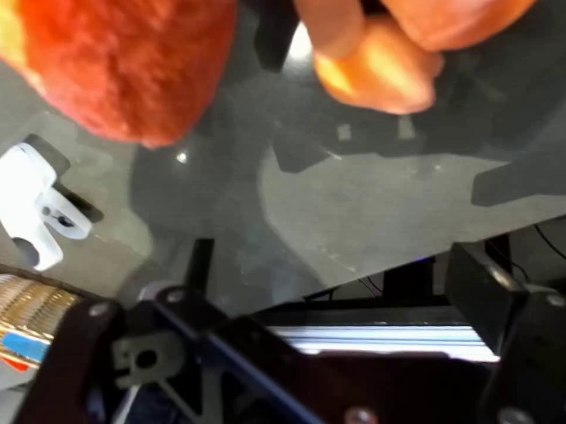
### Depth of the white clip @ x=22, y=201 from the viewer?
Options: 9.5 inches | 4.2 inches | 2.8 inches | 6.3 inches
9.5 inches

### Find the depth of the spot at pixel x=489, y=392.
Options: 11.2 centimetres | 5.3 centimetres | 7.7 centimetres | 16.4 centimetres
7.7 centimetres

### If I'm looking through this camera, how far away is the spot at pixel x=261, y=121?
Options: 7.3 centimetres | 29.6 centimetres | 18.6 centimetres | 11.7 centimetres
18.6 centimetres

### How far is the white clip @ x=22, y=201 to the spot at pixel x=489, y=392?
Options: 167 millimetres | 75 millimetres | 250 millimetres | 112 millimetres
250 millimetres

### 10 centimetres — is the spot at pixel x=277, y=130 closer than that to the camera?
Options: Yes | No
No

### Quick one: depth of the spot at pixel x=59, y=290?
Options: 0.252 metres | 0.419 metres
0.419 metres

